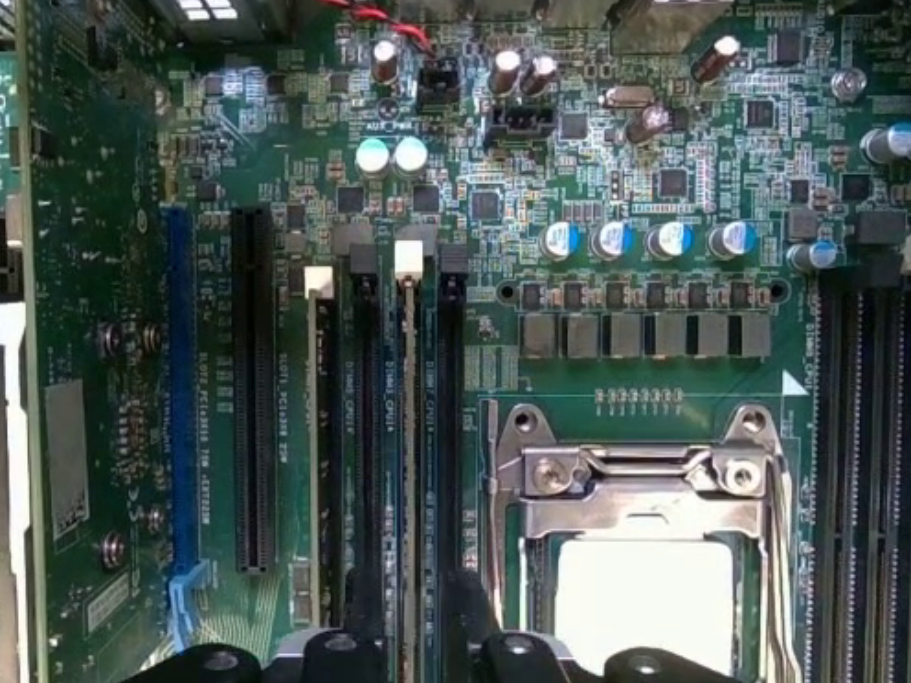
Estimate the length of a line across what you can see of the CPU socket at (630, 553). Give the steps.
Physical size ~ 7.4 cm
Edge pixels: (487, 553), (788, 553)
Size in pixels = 788 - 487 = 301 px
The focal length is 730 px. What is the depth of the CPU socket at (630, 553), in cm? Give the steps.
Depth = focal length * physical size / size in pixels = 730 * 7.4 / 301 = 17.9 cm
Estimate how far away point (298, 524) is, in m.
0.187
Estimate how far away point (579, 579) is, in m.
0.177
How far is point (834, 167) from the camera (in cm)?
17.5
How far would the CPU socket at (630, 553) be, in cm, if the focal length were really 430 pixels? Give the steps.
Depth = focal length * physical size / size in pixels = 430 * 7.4 / 301 = 10.6 cm
